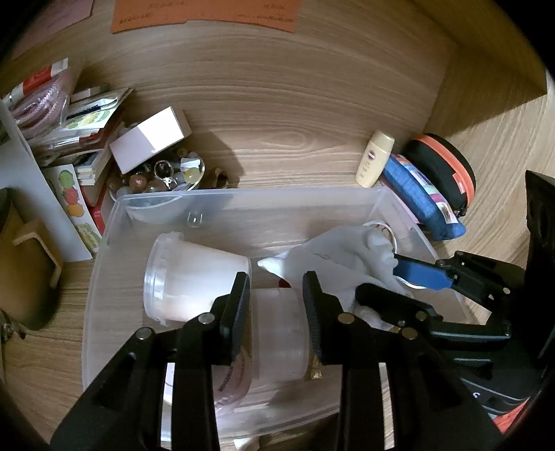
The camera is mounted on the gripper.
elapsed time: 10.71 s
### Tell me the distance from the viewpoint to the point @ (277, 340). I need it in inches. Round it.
around 4 in

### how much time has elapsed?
10.71 s

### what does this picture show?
it shows a black gripper at a see-through bin of mostly white items, with assorted clutter around it against a wood-grain background.

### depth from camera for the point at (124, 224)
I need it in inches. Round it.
around 5 in

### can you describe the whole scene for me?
a clear plastic bin holding white containers and a crumpled white item sits on a wooden surface, with black gripper fingers in front of it. behind and beside it are a small white box, a cream bottle, a blue and black pouch-like item, and a pile of papers and other odds and ends. the back and right side are wood-grain panels.

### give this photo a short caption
black gripper over a cluttered plastic bin

